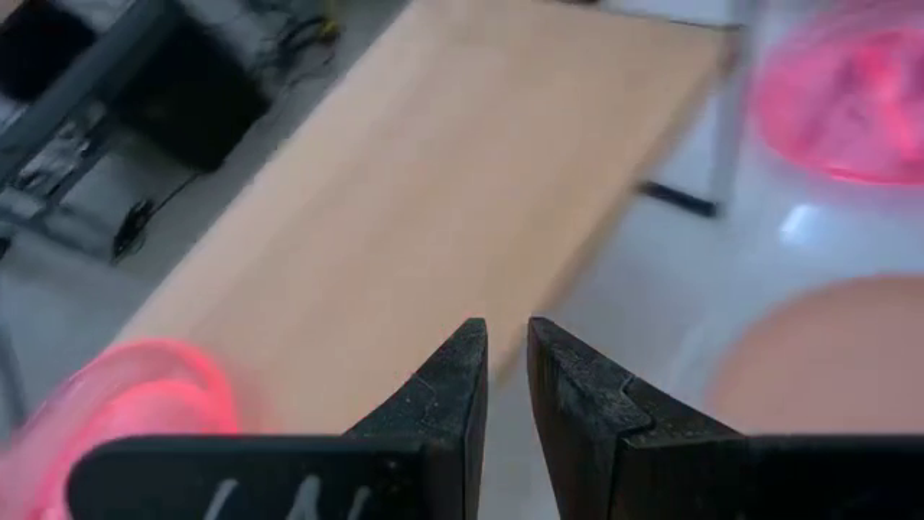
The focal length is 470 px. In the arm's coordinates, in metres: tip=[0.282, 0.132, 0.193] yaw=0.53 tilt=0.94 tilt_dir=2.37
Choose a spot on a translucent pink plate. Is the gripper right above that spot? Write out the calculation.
Translucent pink plate: pixel (152, 389)
Where the gripper would land: (553, 403)
Error right in the image ≈ -0.192 m
Error up in the image ≈ 0.024 m
Image right, in the arm's axes = (cos(yaw), sin(yaw)) = (cos(0.53), sin(0.53)) = (0.863, 0.506)
Image up, in the arm's axes = (-sin(yaw), cos(yaw)) = (-0.506, 0.863)
Move = error right · image right + error up · image up = -0.192 · (0.863, 0.506) + 0.024 · (-0.506, 0.863) = (-0.178, -0.076) m
Target = tip + move = (0.282, 0.132) + (-0.178, -0.076) = (0.104, 0.056) m
Distance to move = √((-0.178)² + (-0.076)²) = 0.194 m
Lined up (within 0.02 m)? 0.194 ≥ 0.02, so no
